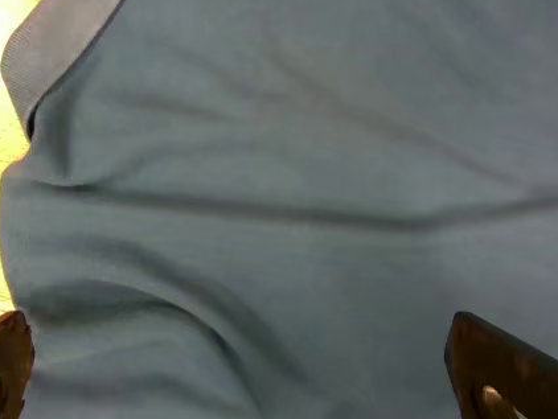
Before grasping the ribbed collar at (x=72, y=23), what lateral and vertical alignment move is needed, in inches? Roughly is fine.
4 left, then 2 up

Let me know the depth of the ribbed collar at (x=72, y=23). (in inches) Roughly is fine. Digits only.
9

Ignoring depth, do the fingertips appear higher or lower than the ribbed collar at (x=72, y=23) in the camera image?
lower

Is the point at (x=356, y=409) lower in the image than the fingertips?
yes

